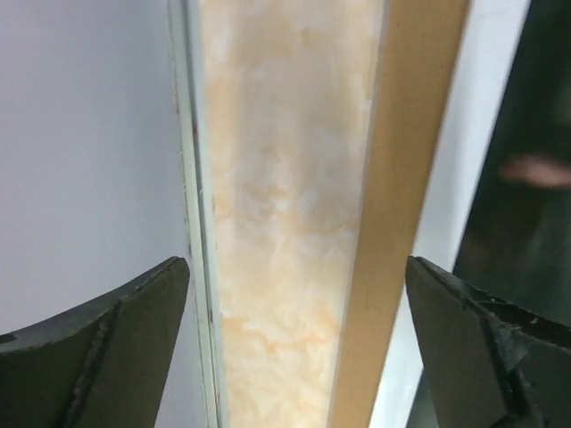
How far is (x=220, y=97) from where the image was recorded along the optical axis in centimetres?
18.6

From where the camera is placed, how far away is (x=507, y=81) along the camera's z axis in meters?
0.130

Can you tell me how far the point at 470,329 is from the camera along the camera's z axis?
0.089 meters

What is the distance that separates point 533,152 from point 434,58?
4.8 centimetres

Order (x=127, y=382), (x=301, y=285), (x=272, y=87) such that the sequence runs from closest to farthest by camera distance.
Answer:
(x=127, y=382) < (x=272, y=87) < (x=301, y=285)

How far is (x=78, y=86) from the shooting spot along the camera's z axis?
7.81 inches

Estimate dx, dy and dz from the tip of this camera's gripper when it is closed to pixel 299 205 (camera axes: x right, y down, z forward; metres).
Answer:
(0.002, -0.023, 0.033)

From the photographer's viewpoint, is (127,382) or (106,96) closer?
(127,382)

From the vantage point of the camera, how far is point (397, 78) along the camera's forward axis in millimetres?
146

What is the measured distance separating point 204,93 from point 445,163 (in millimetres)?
118

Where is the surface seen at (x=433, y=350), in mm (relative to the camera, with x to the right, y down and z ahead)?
(44, 41, 113)

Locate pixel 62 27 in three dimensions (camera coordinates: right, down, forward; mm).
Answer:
(-107, -90, 186)

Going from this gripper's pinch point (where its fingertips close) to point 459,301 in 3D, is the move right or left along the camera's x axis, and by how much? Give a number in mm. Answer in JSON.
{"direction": "right", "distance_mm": 40}

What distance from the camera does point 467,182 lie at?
5.68 inches

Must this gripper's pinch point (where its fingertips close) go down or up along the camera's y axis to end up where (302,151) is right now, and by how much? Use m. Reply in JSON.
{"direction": "up", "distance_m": 0.048}

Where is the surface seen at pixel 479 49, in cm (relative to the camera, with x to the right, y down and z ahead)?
(6.7, -5.7, 13.1)

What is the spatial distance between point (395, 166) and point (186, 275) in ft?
0.304

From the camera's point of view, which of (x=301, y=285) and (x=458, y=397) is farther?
(x=301, y=285)

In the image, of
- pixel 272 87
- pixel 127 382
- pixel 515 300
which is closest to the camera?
pixel 127 382

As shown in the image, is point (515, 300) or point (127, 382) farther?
point (515, 300)

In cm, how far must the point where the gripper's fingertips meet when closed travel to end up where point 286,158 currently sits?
5.4

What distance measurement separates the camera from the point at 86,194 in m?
0.212

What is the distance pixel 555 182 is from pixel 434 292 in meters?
0.064

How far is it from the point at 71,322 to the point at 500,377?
0.295 ft

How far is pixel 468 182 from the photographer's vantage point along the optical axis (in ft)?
0.474

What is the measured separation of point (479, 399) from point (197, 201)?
0.226 m

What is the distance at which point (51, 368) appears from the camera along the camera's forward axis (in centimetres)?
6.6
